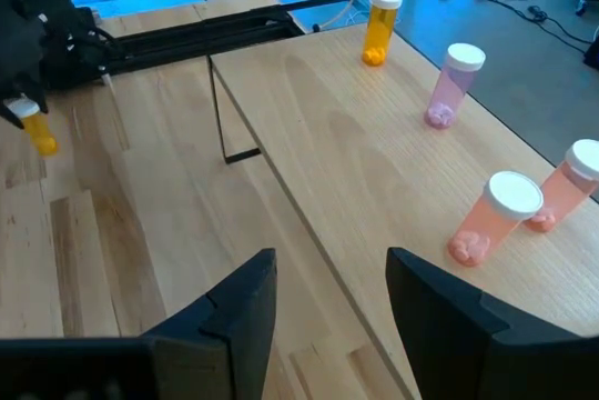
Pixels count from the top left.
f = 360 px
Which way does the pink-purple bottle at column 465, row 55 slide in the picture if it's pulled toward the round white cap at column 592, row 159, right or left? right
Which direction in the camera image, left or right, would you advise sending the gripper so it ends up farther from the pink bottle at column 509, row 203? left
Approaching the pink-purple bottle at column 465, row 55 to sweep it over to the round white cap at column 592, row 159: come at it from the right or left, in camera terms? left
